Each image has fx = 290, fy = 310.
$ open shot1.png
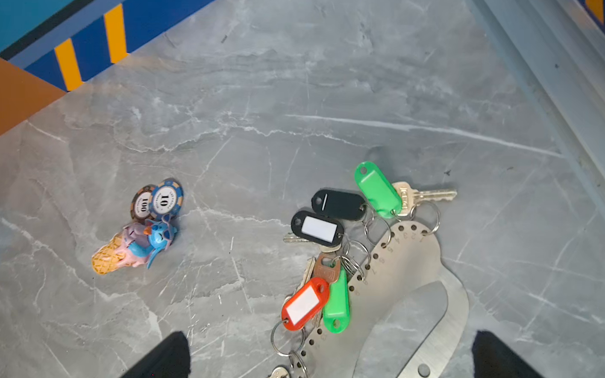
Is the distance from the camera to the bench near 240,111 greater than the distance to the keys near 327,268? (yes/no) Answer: Yes
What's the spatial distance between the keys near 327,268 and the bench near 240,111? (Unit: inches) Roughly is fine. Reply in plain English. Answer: Somewhere around 7 inches.
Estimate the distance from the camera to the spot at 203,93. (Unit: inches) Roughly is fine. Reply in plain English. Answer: Somewhere near 14 inches.
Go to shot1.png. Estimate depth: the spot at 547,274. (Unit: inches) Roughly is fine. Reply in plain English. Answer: 7 inches, roughly.
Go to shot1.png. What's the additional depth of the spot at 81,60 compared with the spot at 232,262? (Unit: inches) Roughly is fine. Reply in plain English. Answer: The spot at 81,60 sits 5 inches further back.
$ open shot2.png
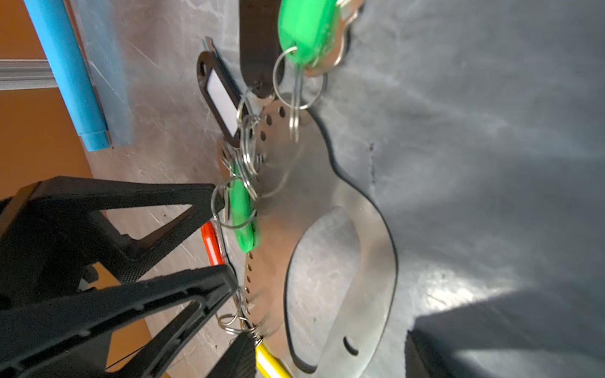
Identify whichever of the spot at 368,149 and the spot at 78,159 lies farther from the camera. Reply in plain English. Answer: That would be the spot at 78,159.
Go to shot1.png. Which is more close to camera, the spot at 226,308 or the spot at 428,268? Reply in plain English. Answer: The spot at 428,268 is closer to the camera.
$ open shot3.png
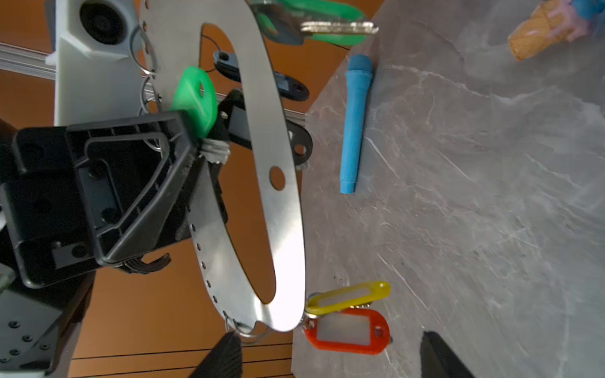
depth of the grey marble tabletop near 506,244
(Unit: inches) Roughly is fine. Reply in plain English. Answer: Close to 9 inches.
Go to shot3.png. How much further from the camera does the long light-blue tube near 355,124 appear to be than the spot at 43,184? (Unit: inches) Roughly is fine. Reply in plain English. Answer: I'd say 14 inches.
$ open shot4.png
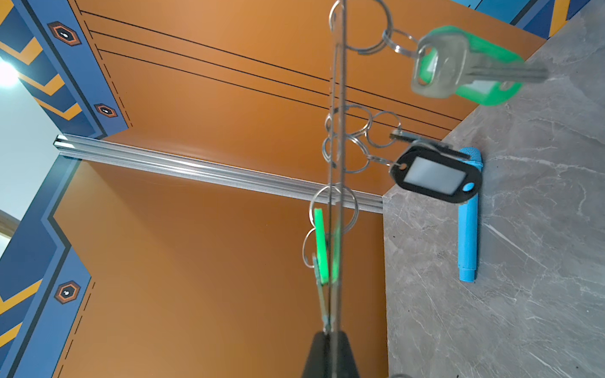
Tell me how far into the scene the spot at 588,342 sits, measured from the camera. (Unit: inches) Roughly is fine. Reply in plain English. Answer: The camera is 12 inches from the spot at 588,342.
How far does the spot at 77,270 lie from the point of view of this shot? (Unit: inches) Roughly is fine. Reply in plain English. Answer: That's 29 inches.
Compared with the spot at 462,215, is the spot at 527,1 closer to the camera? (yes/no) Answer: Yes
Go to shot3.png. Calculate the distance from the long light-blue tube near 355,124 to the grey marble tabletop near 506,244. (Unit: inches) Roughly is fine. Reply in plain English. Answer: Estimated: 13 inches.
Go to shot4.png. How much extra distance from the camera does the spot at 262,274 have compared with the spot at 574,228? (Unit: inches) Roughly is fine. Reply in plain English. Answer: About 18 inches.
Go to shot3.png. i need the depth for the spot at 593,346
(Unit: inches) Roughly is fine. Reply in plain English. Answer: I'd estimate 7 inches.
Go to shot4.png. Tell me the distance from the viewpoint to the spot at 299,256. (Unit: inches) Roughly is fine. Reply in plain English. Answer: Roughly 34 inches from the viewpoint.
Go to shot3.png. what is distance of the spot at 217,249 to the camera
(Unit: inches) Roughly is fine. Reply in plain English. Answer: It's about 6 inches away.
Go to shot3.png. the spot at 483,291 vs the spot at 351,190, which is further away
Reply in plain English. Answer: The farther one is the spot at 351,190.
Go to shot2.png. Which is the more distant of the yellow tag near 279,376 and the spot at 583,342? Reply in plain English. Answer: That's the yellow tag near 279,376.
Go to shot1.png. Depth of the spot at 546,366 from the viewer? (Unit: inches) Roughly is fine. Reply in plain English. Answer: It's roughly 7 inches from the lens.
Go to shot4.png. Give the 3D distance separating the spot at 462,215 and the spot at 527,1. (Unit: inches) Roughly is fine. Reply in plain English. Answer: Around 13 inches, point to point.
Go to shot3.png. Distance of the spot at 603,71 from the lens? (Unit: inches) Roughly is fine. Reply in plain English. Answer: Close to 7 inches.
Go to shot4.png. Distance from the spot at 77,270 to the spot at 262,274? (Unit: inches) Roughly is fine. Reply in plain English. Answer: 17 inches or so.
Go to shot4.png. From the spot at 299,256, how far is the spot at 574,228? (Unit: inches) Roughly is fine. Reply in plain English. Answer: Around 25 inches.
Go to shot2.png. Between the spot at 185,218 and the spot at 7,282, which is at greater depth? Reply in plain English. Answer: The spot at 185,218 is further.
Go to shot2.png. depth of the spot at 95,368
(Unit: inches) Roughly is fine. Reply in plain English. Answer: 5 inches from the camera.
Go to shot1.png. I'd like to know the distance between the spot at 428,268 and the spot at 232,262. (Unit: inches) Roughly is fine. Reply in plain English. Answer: Just about 7 inches.
